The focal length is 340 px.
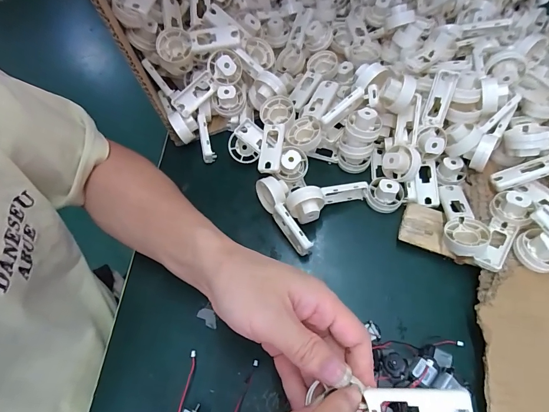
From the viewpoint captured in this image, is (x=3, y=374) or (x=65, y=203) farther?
(x=65, y=203)

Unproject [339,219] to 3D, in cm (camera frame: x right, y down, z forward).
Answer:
(7.3, 1.6, 37.1)

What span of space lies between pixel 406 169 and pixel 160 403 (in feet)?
1.06

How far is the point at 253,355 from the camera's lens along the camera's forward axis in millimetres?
304

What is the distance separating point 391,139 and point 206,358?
30.9cm

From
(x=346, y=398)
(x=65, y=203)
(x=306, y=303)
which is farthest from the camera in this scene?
(x=65, y=203)

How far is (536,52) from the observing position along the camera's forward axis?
40.3 cm

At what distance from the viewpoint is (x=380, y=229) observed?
0.36m

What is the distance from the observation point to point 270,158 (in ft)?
1.21

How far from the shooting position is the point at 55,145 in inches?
11.50

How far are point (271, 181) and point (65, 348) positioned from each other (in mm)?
244

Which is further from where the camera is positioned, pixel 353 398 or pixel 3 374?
pixel 3 374

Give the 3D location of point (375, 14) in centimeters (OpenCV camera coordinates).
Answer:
(14.1, -26.5, 46.9)

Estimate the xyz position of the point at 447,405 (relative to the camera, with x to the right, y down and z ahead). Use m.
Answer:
(0.095, 0.109, 0.179)

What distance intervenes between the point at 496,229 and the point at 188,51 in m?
0.39

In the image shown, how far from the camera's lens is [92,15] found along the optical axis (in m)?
2.32

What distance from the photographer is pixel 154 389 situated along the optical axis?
0.30 metres

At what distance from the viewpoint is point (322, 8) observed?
498mm

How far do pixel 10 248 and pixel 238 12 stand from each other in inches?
14.09

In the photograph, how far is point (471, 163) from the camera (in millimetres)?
362

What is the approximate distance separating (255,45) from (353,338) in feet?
1.19

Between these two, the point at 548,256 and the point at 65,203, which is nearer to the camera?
the point at 548,256

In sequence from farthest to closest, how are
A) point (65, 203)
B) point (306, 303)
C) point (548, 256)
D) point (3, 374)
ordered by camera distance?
point (65, 203) > point (548, 256) > point (3, 374) > point (306, 303)
